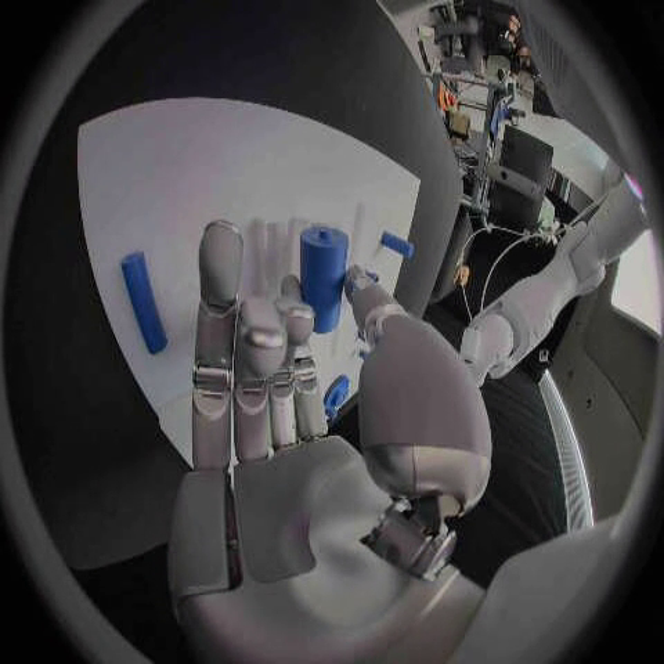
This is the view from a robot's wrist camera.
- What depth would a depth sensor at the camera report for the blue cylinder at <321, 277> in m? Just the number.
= 0.118
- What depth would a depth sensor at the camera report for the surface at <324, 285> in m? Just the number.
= 0.121
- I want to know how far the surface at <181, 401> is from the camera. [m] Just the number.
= 0.129
